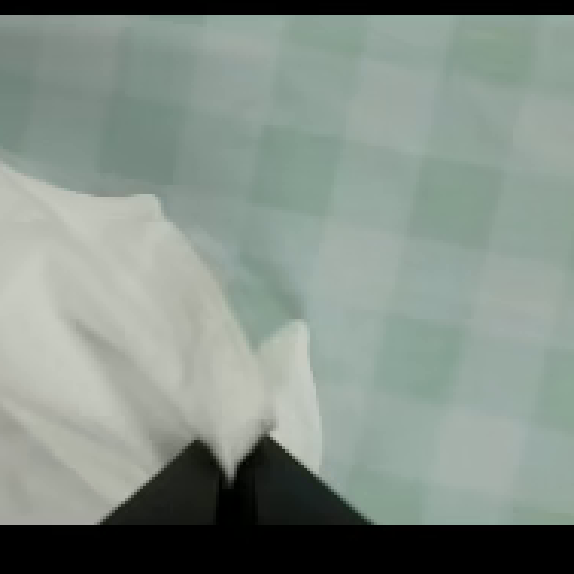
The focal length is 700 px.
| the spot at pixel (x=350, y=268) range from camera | 34.5 centimeters. |
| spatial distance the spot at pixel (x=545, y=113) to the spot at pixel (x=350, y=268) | 11.6 centimeters. |
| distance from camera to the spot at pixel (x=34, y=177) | 34.3 centimeters. |
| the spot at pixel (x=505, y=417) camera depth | 34.8 centimeters. |
